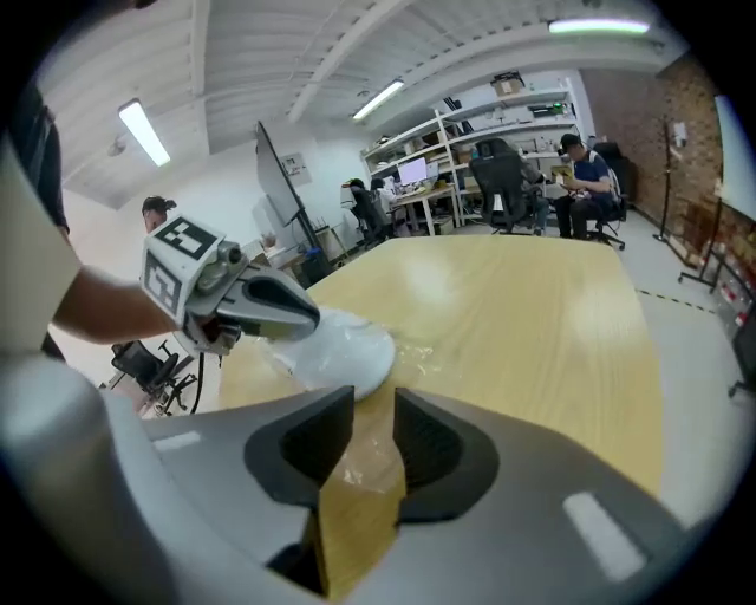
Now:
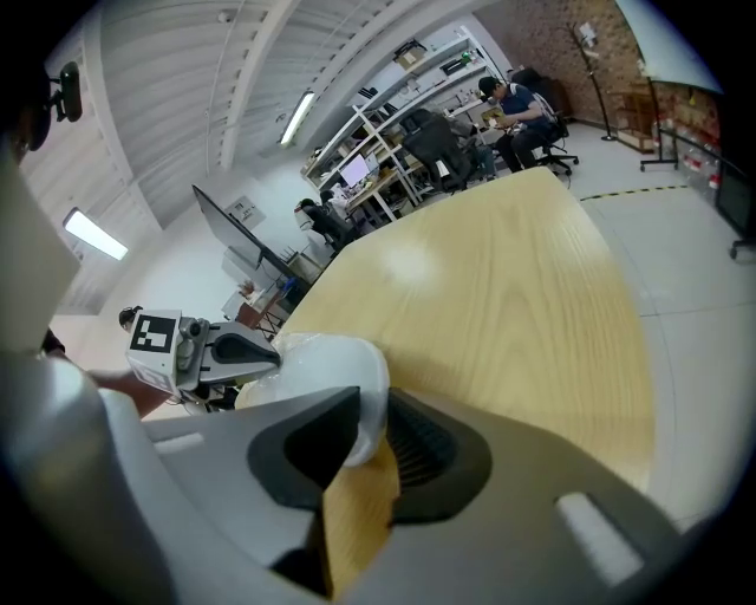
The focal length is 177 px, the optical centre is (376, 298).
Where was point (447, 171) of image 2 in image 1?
[501, 207]
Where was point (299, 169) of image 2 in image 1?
[360, 149]
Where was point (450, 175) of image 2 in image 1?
[503, 212]
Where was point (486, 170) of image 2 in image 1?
[536, 221]
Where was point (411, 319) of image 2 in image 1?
[468, 343]
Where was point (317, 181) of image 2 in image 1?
[372, 167]
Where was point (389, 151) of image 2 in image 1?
[452, 166]
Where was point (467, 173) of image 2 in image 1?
[519, 216]
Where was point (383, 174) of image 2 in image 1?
[438, 185]
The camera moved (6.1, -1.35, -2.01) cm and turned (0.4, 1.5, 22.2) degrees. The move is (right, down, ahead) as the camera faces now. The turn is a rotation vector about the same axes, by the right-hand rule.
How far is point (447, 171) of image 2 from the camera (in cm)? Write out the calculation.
Match in image 1: (501, 207)
Lens distortion: too large to triangulate
Depth by eye ≈ 144.4 cm
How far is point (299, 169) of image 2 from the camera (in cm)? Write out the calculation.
Match in image 1: (360, 149)
Lens distortion: too large to triangulate
Depth by eye ≈ 323.8 cm
